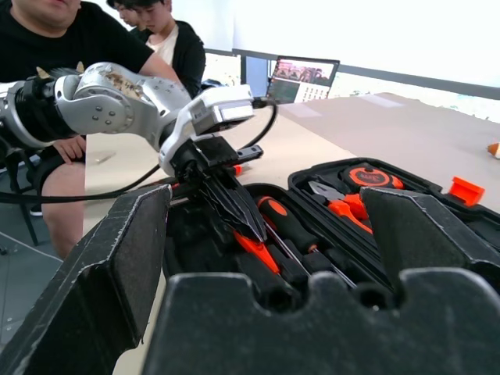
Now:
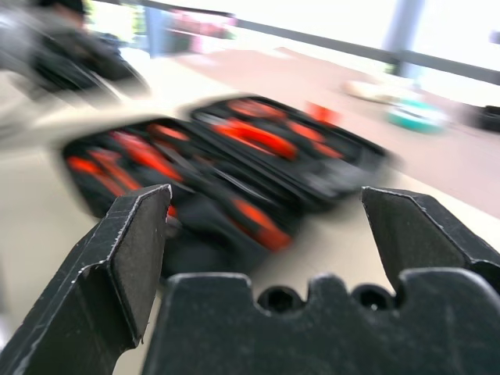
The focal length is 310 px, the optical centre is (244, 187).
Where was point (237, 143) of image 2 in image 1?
[347, 224]
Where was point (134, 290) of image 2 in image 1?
on the gripper
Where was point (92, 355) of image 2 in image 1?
on the gripper
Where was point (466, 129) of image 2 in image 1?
out of view
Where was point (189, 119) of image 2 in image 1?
[290, 187]
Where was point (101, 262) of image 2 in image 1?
on the gripper
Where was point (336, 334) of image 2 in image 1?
on the gripper
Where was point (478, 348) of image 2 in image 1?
on the gripper
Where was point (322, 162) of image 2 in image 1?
hidden
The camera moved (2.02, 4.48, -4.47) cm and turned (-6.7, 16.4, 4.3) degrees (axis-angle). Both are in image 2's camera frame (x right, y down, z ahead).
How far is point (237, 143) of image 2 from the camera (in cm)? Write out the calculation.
Match in image 1: (347, 224)
Lens distortion: small
With the camera's turn undone = (347, 224) rotated by (6.7, -16.4, -4.3) degrees = (255, 182)
Shift in y = 182 - 143 = 39 px
Pixels from centre = 182 - 187 = -5 px
Depth = (focal length · move down - pixels from centre · move ahead) / shift = (310 · 4.48 - (-5) · (-4.47)) / 39 = (1388.8 - 22.35) / 39 = 1366.45 / 39 = 35.0 cm
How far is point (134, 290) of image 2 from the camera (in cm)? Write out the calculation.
Match in image 1: it moves with the camera, so can't triangulate
Estimated depth ≈ 6.8 cm
